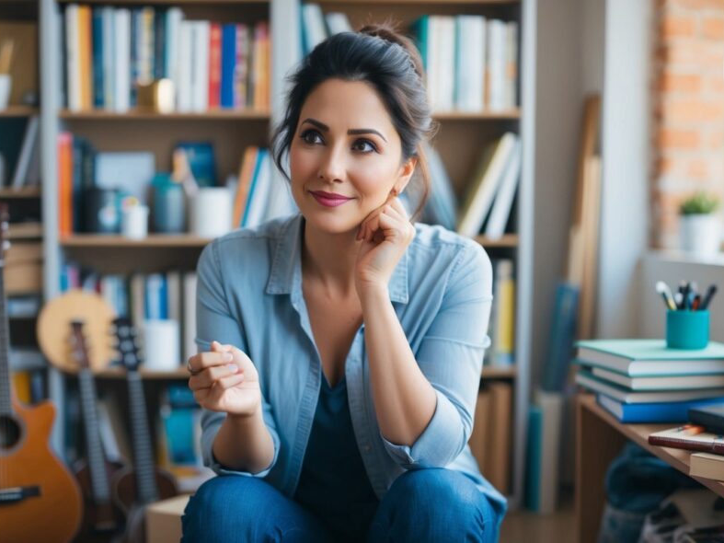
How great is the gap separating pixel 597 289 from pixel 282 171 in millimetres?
1635

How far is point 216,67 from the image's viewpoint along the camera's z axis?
2.76m

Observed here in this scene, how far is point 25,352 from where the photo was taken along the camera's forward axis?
278cm

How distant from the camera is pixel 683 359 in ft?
5.30

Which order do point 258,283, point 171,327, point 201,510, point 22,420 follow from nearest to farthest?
point 201,510
point 258,283
point 22,420
point 171,327

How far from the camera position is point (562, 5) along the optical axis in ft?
10.00

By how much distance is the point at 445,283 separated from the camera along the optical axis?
1554mm

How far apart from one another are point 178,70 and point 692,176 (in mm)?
1713

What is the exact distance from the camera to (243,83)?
9.08 ft

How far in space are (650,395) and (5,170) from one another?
228cm

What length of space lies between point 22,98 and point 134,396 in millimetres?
1091

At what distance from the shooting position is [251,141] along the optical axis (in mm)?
3001

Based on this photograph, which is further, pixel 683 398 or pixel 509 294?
pixel 509 294

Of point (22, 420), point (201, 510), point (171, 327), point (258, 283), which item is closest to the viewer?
point (201, 510)

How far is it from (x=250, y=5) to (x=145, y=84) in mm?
504

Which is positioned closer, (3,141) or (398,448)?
(398,448)

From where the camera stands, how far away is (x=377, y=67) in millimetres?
1469

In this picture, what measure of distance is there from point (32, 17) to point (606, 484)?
241 centimetres

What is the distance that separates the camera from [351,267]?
1632 millimetres

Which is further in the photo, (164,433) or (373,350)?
(164,433)

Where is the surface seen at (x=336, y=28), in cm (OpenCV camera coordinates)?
(-8, -80, 277)

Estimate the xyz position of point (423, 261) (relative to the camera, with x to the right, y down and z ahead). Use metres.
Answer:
(0.12, -0.02, 1.60)

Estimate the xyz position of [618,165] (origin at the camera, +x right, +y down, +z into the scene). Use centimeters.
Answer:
(86, -36, 285)
